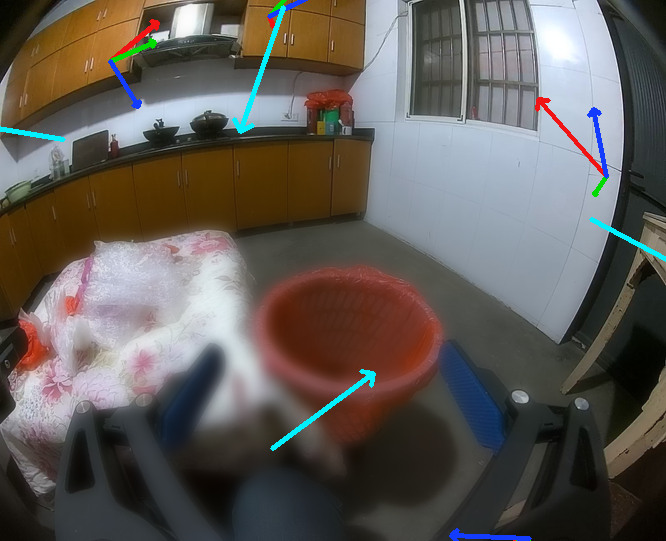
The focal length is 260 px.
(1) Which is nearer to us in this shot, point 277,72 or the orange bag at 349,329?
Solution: orange bag at 349,329
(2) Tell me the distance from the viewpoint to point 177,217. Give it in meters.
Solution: 1.56
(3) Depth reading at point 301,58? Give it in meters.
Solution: 1.55
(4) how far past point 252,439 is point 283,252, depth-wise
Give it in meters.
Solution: 1.45
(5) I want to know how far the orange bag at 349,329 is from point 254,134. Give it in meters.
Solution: 2.15
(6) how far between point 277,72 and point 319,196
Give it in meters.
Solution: 1.31
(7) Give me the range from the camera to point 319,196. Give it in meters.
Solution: 2.04
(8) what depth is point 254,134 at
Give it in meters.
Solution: 2.02
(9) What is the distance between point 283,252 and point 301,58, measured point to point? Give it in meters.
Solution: 1.62
